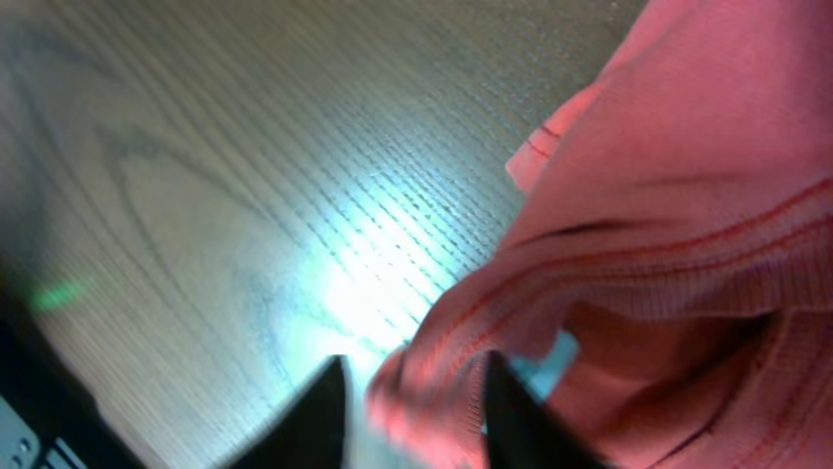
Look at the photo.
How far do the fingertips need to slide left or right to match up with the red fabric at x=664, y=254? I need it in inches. 2.8 inches right.
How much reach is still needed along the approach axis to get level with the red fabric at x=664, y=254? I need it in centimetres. 3.6 centimetres ahead.
